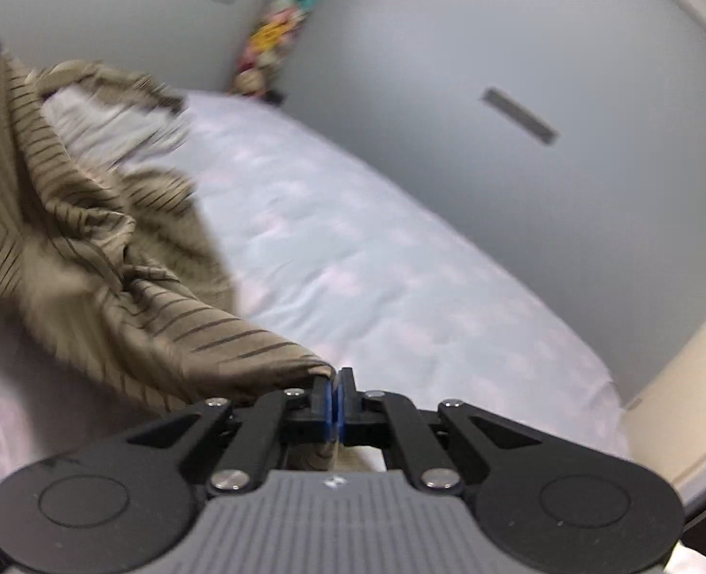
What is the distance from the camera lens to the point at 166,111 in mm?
541

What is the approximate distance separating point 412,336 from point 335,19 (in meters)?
1.756

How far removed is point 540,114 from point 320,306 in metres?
1.398

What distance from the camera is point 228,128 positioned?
73.2cm

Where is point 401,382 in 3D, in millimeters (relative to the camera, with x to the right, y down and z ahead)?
(58, 113, 419)

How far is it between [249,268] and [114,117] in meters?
0.343

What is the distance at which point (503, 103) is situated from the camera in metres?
1.309

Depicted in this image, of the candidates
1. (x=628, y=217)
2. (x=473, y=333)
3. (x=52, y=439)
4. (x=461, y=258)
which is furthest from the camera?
(x=628, y=217)

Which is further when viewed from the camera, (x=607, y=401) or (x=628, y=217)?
(x=628, y=217)

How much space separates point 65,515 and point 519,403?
0.589 m

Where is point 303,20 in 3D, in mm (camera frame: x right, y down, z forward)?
(-245, -1441, 1547)

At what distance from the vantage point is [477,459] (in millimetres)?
61

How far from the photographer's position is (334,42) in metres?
1.523

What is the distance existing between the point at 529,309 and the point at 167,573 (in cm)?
99.5

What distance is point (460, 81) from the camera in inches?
53.05

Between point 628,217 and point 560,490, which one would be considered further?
point 628,217

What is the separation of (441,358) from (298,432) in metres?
0.439

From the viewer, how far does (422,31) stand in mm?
1353

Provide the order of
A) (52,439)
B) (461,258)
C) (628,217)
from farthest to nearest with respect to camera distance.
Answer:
(628,217), (461,258), (52,439)

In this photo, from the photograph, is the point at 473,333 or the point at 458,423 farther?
the point at 473,333

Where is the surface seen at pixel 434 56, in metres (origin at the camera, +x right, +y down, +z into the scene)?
(0.377, -1.043, 1.362)

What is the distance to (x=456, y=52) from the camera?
1.324 m

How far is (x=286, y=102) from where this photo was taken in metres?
1.716
